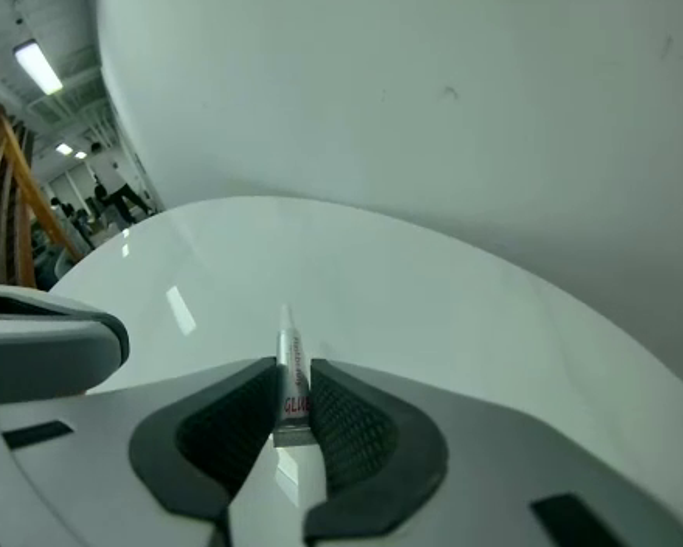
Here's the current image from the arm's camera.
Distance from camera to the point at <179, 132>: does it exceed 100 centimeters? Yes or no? No.
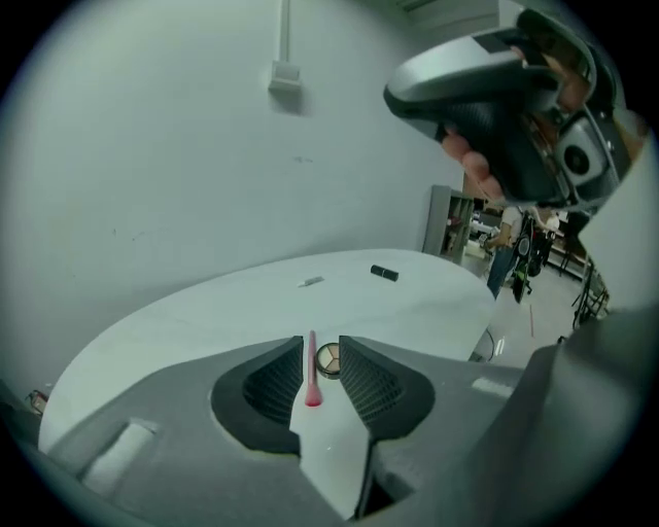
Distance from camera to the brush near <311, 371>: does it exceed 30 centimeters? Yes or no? No.
